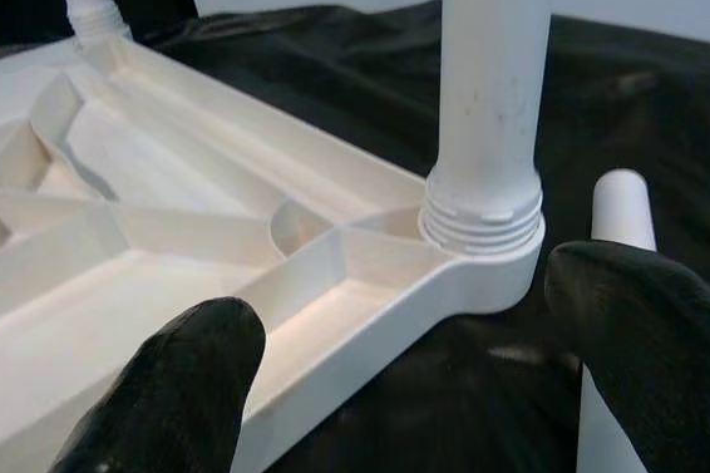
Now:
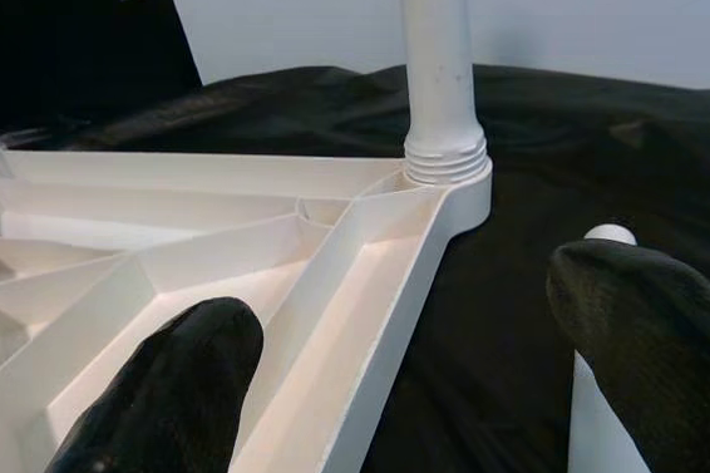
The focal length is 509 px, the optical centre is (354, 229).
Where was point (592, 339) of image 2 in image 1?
on the gripper
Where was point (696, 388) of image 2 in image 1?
on the gripper
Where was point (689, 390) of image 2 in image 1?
on the gripper
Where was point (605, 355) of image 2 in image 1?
on the gripper
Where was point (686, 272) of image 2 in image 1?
on the gripper
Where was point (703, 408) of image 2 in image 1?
on the gripper
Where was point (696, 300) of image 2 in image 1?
on the gripper
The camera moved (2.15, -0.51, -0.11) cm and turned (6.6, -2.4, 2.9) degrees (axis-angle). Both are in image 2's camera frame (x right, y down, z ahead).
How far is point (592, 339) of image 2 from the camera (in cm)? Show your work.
Same point in image 1: it moves with the camera, so can't triangulate
Depth by eye ≈ 8.8 cm
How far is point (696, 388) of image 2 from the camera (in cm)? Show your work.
Same point in image 1: it moves with the camera, so can't triangulate
Depth by eye ≈ 6.4 cm
